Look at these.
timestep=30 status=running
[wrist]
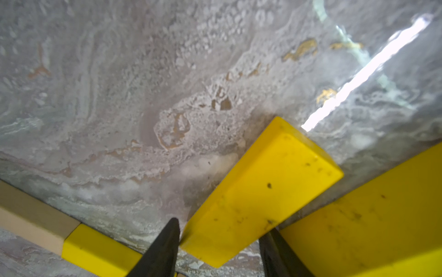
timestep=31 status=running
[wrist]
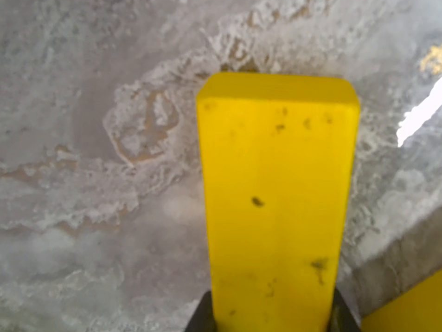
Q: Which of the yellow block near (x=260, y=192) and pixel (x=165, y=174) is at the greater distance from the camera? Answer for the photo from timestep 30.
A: Pixel (x=165, y=174) lies farther out.
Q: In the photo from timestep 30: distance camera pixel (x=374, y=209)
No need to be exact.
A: 6 cm, roughly.
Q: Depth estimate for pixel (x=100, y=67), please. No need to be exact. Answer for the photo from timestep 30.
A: Roughly 7 cm from the viewpoint.
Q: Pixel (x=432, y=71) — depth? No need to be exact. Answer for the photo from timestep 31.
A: It's roughly 6 cm from the lens.
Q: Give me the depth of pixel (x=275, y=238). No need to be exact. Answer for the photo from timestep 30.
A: That's 7 cm.
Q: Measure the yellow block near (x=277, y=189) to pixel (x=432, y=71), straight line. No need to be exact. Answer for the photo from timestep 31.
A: roughly 4 cm
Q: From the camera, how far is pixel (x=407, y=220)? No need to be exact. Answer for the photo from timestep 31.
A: It's 8 cm away.
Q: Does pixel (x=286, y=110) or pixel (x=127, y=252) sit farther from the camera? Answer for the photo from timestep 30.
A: Pixel (x=127, y=252).
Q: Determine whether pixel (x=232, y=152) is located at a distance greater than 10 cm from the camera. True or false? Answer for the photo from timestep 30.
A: False
